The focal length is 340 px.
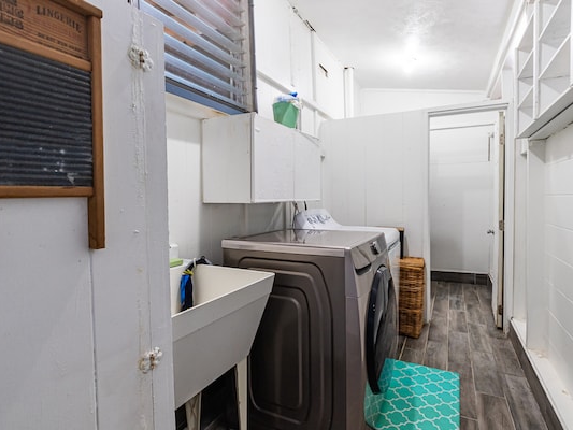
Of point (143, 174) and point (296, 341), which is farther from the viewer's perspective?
point (296, 341)

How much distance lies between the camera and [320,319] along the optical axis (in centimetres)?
154

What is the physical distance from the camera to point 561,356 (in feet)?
6.56

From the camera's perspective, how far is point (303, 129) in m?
3.14

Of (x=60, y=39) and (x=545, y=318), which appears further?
(x=545, y=318)

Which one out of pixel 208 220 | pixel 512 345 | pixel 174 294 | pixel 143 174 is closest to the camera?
pixel 143 174

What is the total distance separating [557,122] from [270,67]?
1818 mm

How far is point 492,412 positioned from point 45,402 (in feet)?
7.28

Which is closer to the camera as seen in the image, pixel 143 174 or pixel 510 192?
pixel 143 174

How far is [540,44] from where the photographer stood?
1.87 m

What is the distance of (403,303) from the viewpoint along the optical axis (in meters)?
2.96

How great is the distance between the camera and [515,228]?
9.61 ft

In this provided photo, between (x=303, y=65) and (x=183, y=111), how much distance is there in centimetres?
170

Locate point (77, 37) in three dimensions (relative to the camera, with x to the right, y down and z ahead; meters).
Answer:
(-0.38, -0.32, 0.61)

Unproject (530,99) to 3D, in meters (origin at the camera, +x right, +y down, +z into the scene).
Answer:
(1.61, -0.76, 2.27)

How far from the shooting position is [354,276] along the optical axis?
1.48 m

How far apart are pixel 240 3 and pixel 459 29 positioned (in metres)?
2.13

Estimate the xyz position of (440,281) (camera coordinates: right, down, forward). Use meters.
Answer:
(2.22, 0.95, 4.95)

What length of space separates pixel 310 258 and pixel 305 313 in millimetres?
256

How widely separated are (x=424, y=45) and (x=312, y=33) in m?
1.14

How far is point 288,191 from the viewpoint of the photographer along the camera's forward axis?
217 cm

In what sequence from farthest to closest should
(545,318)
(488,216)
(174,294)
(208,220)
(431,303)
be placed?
(488,216) → (431,303) → (545,318) → (208,220) → (174,294)

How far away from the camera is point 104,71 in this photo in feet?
2.18
